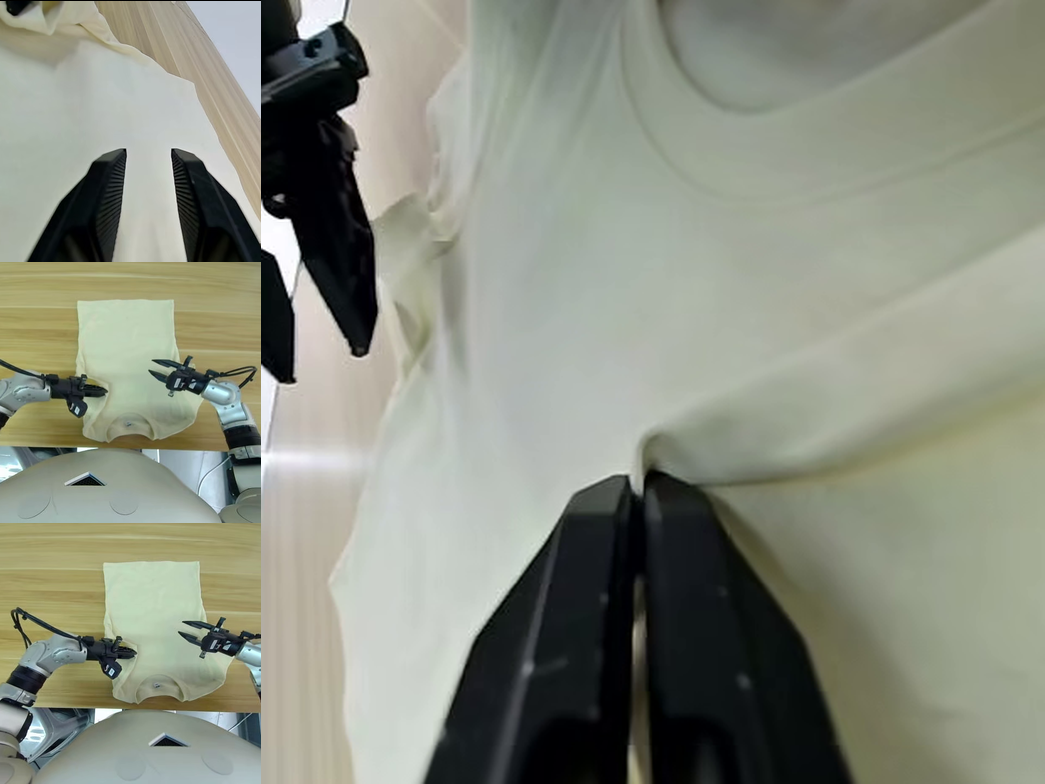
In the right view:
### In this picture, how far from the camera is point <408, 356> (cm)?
25.7cm.

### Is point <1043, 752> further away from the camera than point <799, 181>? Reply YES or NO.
NO.

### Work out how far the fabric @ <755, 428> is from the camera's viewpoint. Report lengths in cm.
9.1cm.

